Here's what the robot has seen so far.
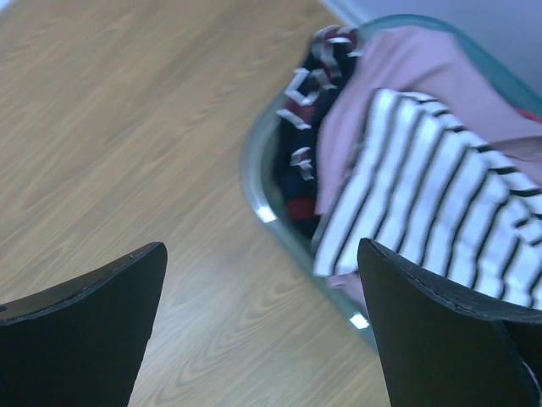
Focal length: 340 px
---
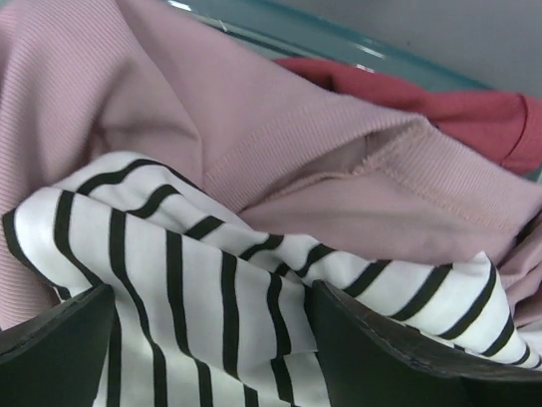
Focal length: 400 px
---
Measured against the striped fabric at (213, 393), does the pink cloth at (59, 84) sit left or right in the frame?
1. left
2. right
1
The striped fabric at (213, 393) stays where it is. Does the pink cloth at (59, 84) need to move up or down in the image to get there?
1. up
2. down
2
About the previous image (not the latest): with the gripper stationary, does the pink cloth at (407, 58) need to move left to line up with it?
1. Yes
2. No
1
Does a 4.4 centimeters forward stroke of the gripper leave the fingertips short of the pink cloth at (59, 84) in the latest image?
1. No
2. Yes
2
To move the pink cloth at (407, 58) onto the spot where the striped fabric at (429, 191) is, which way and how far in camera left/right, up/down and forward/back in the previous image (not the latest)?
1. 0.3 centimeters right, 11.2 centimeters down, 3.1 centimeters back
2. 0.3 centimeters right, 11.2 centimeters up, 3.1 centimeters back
1
